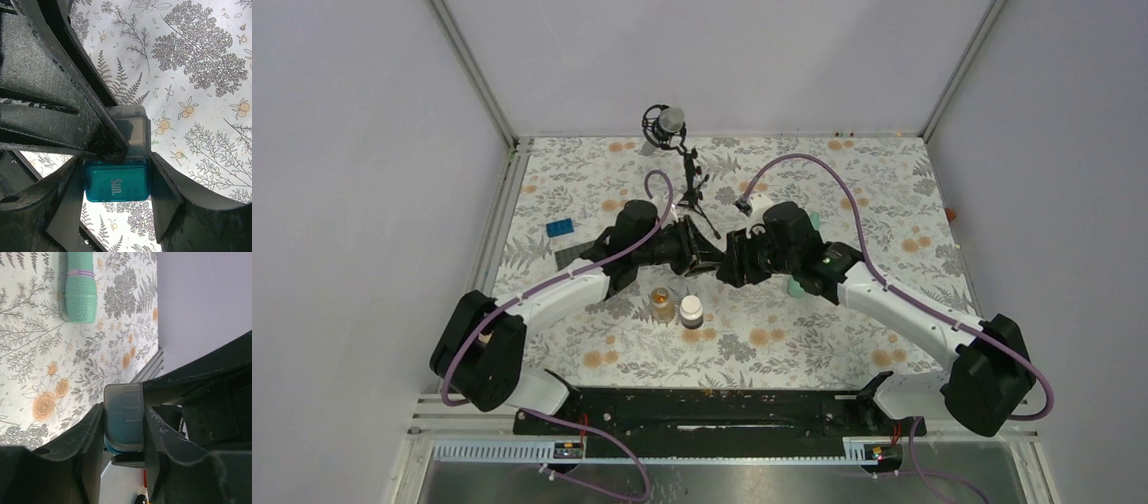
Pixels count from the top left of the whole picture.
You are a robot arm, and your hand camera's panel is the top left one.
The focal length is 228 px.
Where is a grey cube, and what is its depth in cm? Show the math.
Position in the image: (139, 128)
Endpoints: (125, 106), (145, 159)
Span in pixels = sqrt((145 - 125)^2 + (159 - 106)^2) = 57 px
Real span ≈ 3.2 cm
Distance = focal length * real span / span in pixels = 228 * 3.2 / 57 = 12.8 cm
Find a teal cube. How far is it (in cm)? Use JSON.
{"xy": [116, 183], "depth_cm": 12.5}
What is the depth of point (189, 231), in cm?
6.2
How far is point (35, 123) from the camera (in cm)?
11.5
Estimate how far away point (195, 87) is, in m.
0.280
